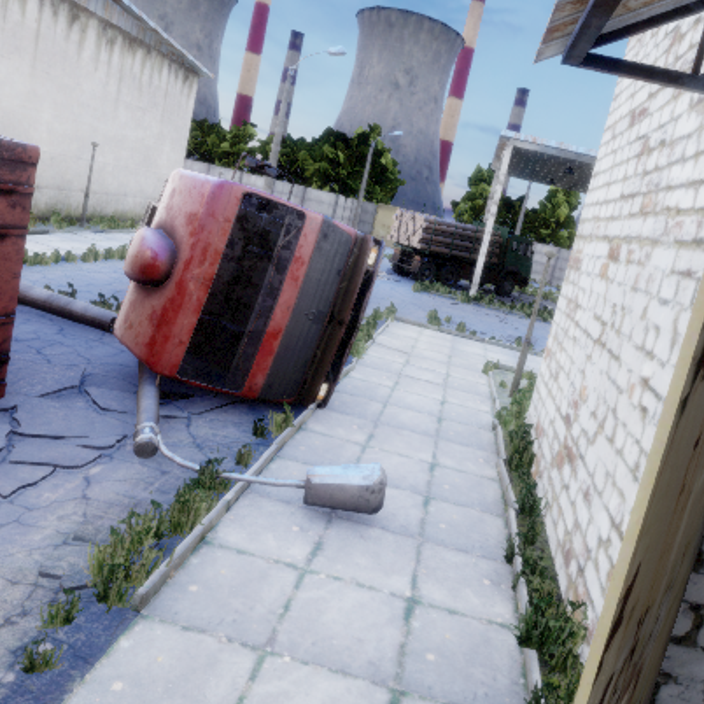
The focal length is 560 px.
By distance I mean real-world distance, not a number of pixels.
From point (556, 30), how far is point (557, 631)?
4.47 m

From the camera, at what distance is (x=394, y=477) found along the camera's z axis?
24.8 ft

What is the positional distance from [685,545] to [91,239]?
21.9 meters

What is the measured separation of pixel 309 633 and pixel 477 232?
27.1m

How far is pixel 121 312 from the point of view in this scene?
895cm

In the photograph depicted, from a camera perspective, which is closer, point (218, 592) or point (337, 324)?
point (218, 592)

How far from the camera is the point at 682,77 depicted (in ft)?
9.28

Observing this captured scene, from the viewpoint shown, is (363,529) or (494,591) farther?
(363,529)

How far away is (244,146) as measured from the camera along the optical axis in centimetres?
4773

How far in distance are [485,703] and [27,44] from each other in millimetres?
22440

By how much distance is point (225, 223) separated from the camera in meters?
7.73

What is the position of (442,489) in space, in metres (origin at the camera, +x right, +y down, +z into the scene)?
(1.22, 1.75, 7.48)

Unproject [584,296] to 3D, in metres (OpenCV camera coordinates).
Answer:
(3.29, -0.80, 7.54)

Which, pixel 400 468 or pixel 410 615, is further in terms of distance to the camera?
pixel 400 468

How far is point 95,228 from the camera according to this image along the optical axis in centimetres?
2341

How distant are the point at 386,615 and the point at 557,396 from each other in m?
4.15

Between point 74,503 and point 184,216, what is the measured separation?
397 centimetres

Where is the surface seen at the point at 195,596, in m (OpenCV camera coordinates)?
(-1.22, 1.92, 4.94)

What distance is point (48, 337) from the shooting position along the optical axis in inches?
398

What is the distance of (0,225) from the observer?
665cm

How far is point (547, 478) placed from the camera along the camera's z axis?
744cm

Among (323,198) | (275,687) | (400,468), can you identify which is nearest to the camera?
(275,687)

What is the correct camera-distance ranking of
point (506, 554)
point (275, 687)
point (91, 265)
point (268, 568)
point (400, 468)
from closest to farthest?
point (275, 687)
point (268, 568)
point (506, 554)
point (400, 468)
point (91, 265)
